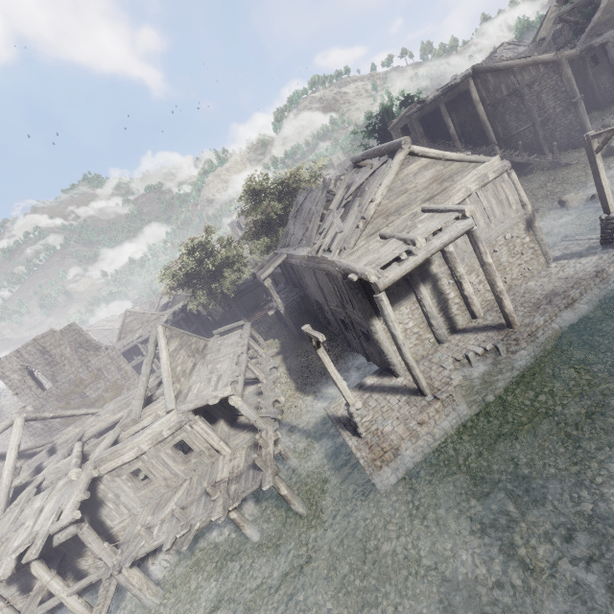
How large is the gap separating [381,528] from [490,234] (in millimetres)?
12959

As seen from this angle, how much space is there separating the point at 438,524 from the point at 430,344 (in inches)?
281

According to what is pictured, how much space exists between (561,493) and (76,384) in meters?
32.6

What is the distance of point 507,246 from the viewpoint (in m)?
14.7

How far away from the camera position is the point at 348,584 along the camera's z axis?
9172 mm

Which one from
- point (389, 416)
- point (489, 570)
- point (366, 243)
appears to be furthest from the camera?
point (366, 243)

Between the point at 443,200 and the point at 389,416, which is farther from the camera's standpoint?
the point at 443,200

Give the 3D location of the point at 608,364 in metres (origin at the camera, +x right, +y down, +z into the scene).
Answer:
(10.18, 1.93, 10.36)

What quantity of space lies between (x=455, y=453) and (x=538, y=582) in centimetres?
391

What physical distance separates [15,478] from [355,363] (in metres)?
18.0

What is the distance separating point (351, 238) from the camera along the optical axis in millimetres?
12672

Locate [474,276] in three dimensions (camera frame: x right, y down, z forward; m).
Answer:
(7.80, -1.41, 14.30)

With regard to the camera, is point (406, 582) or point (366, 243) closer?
point (406, 582)

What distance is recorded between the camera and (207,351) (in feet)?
63.5

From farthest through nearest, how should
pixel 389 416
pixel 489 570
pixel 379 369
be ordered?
pixel 379 369
pixel 389 416
pixel 489 570

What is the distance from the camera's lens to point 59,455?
679 inches

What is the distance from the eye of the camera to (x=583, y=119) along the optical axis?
22375mm

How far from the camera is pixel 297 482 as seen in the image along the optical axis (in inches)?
531

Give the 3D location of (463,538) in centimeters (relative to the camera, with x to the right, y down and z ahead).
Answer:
(434, 641, 850)

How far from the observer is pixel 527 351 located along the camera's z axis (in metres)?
12.0

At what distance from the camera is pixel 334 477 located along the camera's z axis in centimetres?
1270

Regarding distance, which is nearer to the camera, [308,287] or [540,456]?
[540,456]

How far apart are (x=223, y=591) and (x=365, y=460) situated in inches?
282
